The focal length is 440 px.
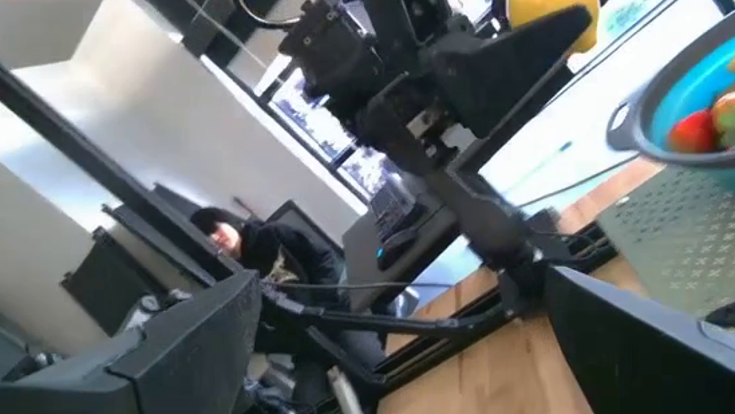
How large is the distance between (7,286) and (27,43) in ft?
5.462

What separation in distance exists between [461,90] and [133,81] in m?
3.909

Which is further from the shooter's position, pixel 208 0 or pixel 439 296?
pixel 208 0

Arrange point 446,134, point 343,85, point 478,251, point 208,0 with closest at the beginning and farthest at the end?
point 446,134, point 343,85, point 478,251, point 208,0

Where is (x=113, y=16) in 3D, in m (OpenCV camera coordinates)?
(-1.994, -1.490, 3.380)

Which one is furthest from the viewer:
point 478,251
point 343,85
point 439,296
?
point 439,296

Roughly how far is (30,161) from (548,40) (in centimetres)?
333.2

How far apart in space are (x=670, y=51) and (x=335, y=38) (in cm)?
300.6

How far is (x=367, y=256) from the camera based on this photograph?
116.8cm

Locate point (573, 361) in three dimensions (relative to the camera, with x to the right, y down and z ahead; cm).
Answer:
(4.5, 3.4, 9.4)

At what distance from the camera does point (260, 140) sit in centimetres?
359.9

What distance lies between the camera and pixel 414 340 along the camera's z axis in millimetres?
808

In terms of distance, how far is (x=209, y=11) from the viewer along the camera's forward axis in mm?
3351

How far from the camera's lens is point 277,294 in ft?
2.413

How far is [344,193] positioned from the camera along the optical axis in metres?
3.783

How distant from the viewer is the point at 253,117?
3.539 meters

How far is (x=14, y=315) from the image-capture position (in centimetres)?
289.6

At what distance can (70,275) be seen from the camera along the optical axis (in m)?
2.762

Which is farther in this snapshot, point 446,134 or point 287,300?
point 287,300

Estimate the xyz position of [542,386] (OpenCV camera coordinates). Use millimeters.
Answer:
(218, 223, 533)

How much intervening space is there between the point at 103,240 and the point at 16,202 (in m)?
0.600

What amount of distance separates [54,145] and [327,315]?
0.484m

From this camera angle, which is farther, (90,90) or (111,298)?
(90,90)
